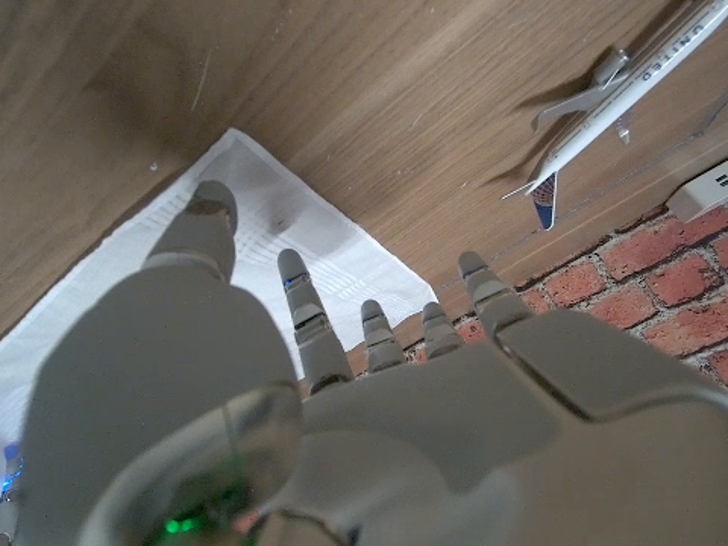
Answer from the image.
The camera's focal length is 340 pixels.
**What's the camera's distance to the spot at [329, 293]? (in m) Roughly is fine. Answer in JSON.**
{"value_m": 0.32}

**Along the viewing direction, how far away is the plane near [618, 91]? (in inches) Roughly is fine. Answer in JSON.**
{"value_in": 9}

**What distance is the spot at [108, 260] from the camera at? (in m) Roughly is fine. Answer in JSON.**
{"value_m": 0.16}

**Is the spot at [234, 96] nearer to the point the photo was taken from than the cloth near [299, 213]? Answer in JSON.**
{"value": true}

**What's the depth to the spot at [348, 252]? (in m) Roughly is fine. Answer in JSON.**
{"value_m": 0.27}

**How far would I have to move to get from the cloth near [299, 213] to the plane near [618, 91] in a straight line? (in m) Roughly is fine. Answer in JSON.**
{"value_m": 0.20}

